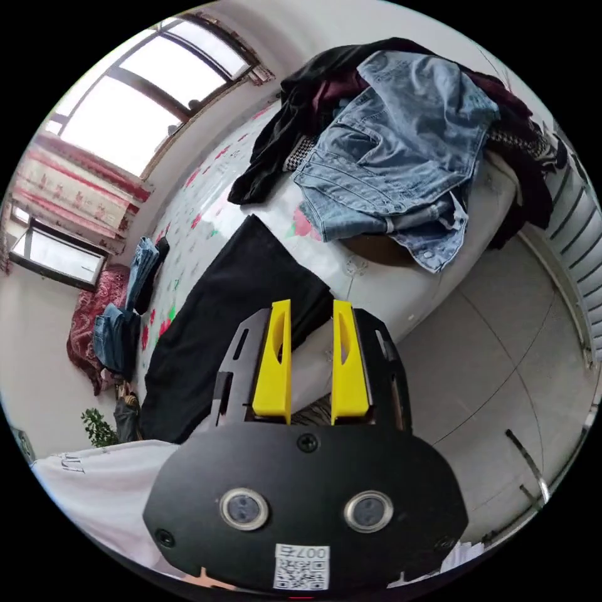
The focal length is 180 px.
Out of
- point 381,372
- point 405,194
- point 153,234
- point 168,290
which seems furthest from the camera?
point 153,234

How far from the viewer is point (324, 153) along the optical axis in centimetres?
21.3

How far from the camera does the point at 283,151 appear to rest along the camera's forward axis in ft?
0.997

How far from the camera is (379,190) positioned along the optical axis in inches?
7.04

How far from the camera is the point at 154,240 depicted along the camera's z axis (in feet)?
3.131

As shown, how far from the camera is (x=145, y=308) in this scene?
629 millimetres

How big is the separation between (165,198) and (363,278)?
179.4cm

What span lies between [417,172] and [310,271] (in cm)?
19.2

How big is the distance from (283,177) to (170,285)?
490mm

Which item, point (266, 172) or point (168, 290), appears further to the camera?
point (168, 290)

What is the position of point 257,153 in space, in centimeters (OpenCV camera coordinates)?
(-12.0, -40.5, 35.4)

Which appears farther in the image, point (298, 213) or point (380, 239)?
point (298, 213)

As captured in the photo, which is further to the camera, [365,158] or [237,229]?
[237,229]

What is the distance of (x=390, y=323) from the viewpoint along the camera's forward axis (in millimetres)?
175

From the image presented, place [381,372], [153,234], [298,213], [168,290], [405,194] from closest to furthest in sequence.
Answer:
[381,372], [405,194], [298,213], [168,290], [153,234]

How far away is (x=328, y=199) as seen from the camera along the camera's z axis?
22.1 centimetres

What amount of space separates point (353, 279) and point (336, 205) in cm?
10.7

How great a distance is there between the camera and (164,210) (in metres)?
1.091

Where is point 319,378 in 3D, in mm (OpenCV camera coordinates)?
(20, 86, 201)

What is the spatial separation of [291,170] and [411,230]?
303 mm

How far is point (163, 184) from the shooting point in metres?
0.986

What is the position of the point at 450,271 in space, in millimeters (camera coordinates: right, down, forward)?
(170, -41, 157)

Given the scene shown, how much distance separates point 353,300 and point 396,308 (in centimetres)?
4.7
